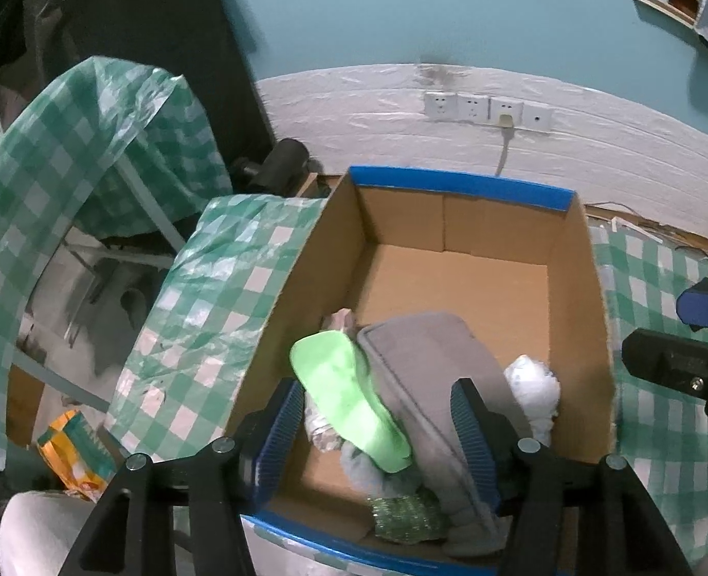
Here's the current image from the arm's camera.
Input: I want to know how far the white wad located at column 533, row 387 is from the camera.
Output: ~0.205 meters
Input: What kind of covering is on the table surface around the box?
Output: A green and white checked tablecloth
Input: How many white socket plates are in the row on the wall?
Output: There are four white socket plates on the wall.
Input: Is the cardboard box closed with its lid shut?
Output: No, the box is open at the top.
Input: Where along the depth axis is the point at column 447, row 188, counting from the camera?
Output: ~0.277 meters
